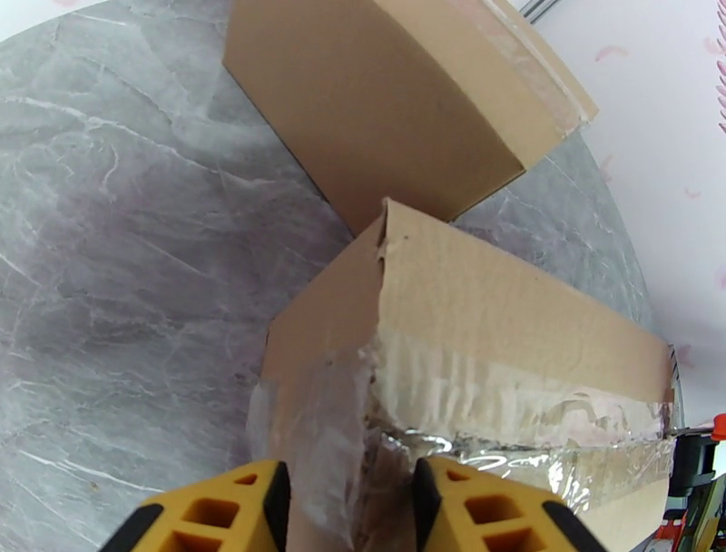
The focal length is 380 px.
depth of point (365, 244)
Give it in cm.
12.4 cm
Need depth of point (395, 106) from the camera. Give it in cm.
17.9 cm
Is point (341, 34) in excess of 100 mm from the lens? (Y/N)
Y
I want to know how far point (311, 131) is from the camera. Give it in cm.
24.8 cm
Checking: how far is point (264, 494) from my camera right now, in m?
0.070 m
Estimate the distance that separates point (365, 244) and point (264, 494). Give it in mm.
81 mm
